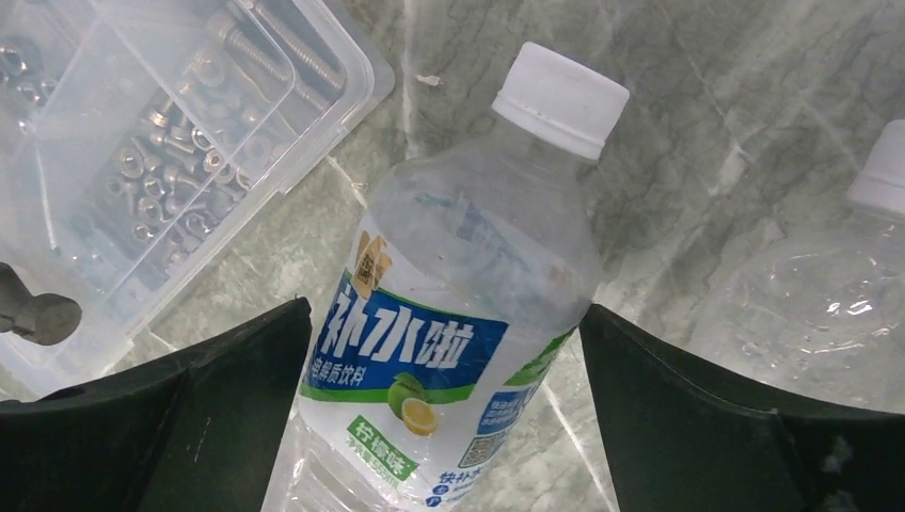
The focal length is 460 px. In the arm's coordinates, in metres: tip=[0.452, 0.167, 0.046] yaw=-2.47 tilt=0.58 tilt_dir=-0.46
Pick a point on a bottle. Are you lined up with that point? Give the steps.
Bottle: pixel (470, 282)
Going straight down, the gripper lands at: (443, 311)
Error right in the image: about 0.016 m
Error up in the image: about 0.023 m
Image right, in the arm's axes = (cos(yaw), sin(yaw)) = (cos(-2.47), sin(-2.47)) = (-0.783, -0.622)
Image up, in the arm's axes = (-sin(yaw), cos(yaw)) = (0.622, -0.783)
Move = error right * image right + error up * image up = 0.016 * (-0.783, -0.622) + 0.023 * (0.622, -0.783) = (0.002, -0.028) m
Goal = tip + move = (0.452, 0.167) + (0.002, -0.028) = (0.454, 0.139) m
Length of the move = sqrt(0.002^2 + (-0.028)^2) = 0.028 m
Lined up (within 0.02 m)? 0.028 >= 0.02, so no
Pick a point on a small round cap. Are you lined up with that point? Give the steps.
Small round cap: pixel (560, 100)
Going straight down, the gripper lands at: (443, 311)
Error right in the image: about 0.034 m
Error up in the image: about 0.065 m
Image right, in the arm's axes = (cos(yaw), sin(yaw)) = (cos(-2.47), sin(-2.47)) = (-0.783, -0.622)
Image up, in the arm's axes = (-sin(yaw), cos(yaw)) = (0.622, -0.783)
Move = error right * image right + error up * image up = 0.034 * (-0.783, -0.622) + 0.065 * (0.622, -0.783) = (0.014, -0.072) m
Goal = tip + move = (0.452, 0.167) + (0.014, -0.072) = (0.466, 0.095) m
Length of the move = sqrt(0.014^2 + (-0.072)^2) = 0.073 m
Lined up (within 0.02 m)? 0.073 >= 0.02, so no
